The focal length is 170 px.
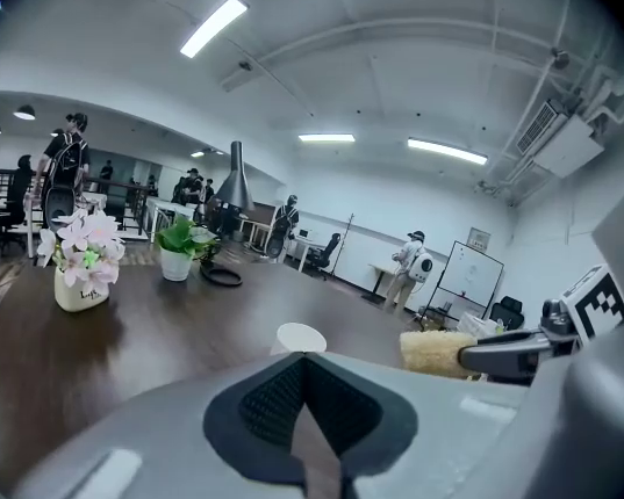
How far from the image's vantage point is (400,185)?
3.570 m

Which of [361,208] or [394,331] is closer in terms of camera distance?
[394,331]

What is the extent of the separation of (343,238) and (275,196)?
7.818ft

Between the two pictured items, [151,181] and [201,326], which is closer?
[201,326]

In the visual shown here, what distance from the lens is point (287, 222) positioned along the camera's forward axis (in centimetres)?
302.6

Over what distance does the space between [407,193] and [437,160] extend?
91.7 centimetres

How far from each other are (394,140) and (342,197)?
5.571 ft

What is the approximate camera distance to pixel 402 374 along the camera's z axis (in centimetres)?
6.1

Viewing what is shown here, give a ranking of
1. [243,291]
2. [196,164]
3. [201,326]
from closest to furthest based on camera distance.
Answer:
[201,326] → [243,291] → [196,164]

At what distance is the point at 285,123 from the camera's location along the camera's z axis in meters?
3.638

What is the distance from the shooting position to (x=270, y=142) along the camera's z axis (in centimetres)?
399.9

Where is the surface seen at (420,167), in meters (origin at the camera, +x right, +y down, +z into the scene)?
(2.307, -1.774, 3.323)

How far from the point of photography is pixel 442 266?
10.096 ft

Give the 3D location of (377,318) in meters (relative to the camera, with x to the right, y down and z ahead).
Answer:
(0.279, 0.289, 0.691)

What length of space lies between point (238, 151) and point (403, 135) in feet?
11.345

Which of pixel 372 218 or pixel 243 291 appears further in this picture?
pixel 372 218

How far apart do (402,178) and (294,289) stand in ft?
12.798

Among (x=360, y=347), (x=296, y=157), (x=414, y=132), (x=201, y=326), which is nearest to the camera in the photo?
(x=201, y=326)

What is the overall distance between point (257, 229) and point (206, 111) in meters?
3.006

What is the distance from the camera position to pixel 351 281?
13.035 ft

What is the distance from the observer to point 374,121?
2.799 meters

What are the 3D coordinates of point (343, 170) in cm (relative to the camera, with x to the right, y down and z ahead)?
(78.9, -198.6, 420.5)

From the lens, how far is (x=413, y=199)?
11.286 ft
